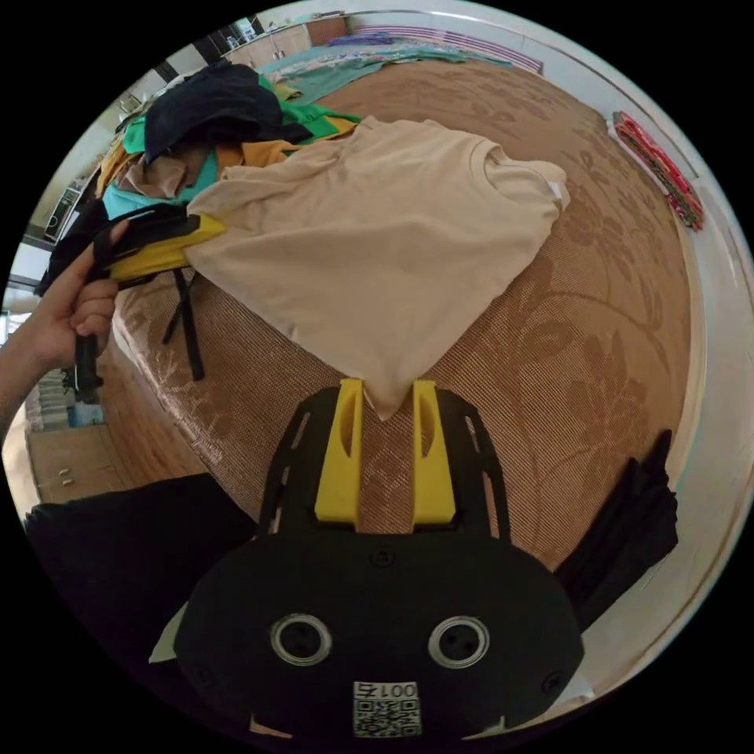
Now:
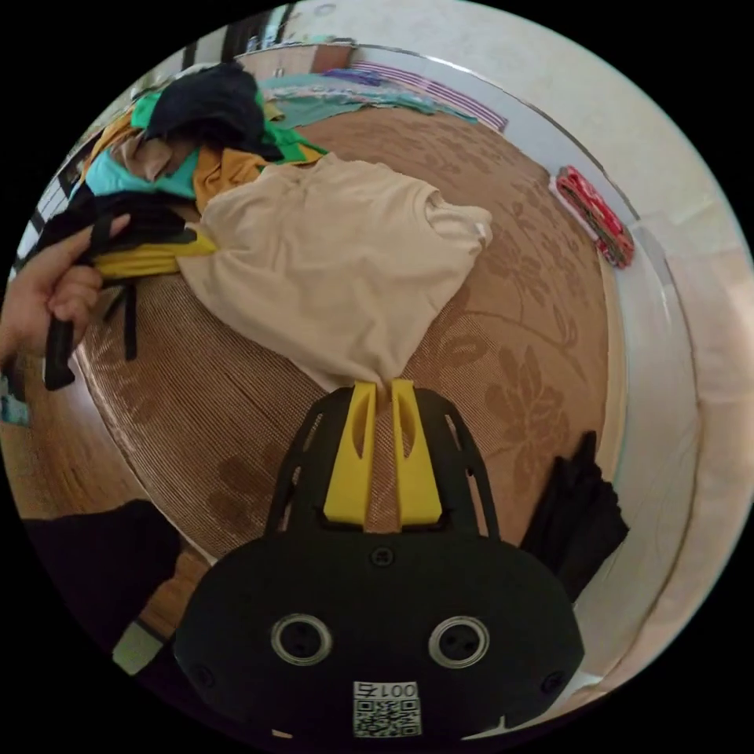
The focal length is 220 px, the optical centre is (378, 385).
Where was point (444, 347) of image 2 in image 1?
[525, 338]
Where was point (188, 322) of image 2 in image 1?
[249, 334]
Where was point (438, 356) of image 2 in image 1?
[518, 349]
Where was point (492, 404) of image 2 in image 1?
[573, 402]
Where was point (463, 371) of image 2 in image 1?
[545, 366]
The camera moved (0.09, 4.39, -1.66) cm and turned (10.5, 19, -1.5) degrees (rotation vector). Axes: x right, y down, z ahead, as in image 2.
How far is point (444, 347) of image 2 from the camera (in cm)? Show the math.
Same point in image 1: (525, 338)
Lens distortion: too large to triangulate
Depth by eye ≈ 27.5 cm
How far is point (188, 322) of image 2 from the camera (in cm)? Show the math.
Same point in image 1: (249, 334)
Lens distortion: too large to triangulate
Depth by eye ≈ 18.7 cm
